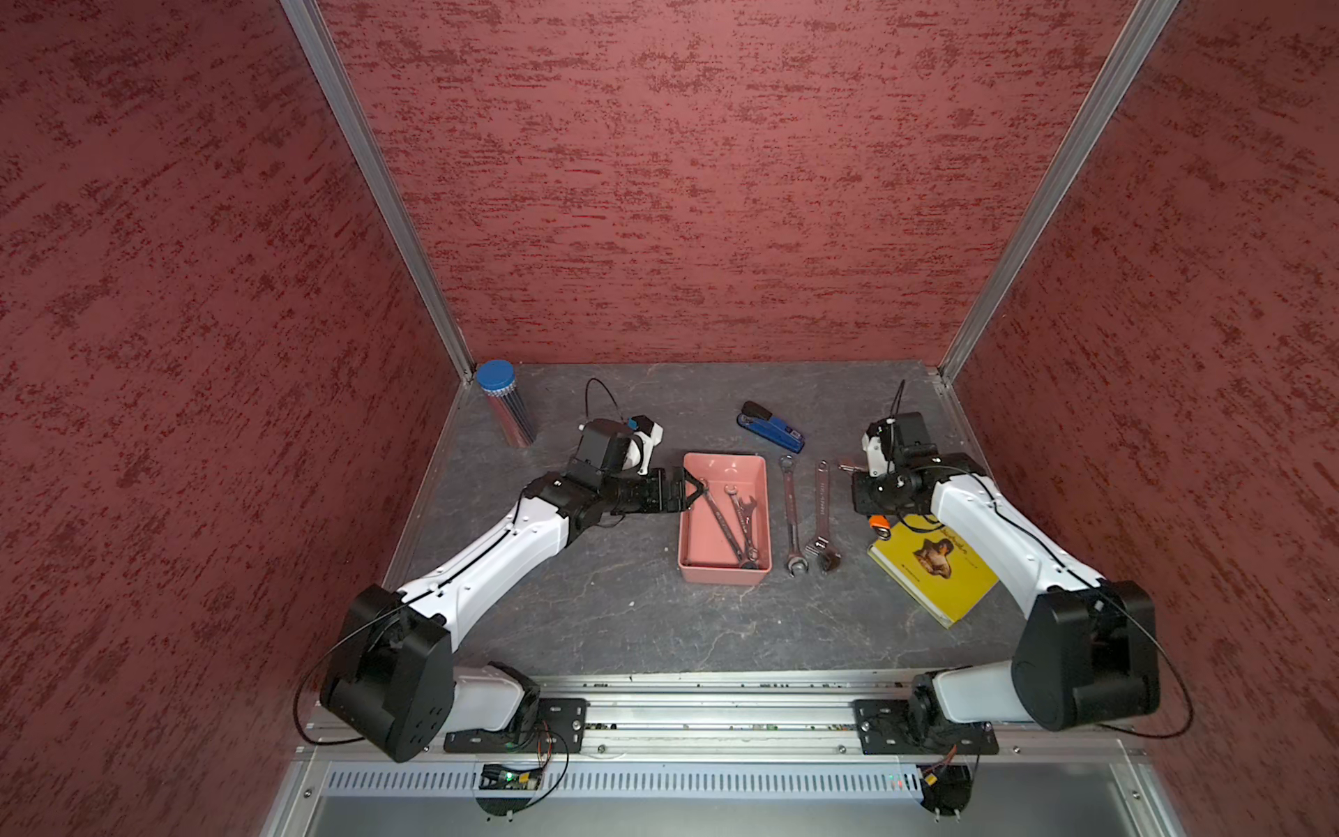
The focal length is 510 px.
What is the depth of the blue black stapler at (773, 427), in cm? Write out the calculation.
Edges: (741, 411), (805, 443)
True span ≈ 15.1 cm
Apparent span = √((805 - 741)² + (443 - 411)²) = 72 px
Distance = focal length · true span / apparent span = 510 · 15.1 / 72 = 107.0 cm
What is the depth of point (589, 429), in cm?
64.9
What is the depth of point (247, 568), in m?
0.65
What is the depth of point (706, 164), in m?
0.88
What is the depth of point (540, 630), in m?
0.84
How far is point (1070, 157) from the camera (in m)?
0.86
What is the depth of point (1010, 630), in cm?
85.6
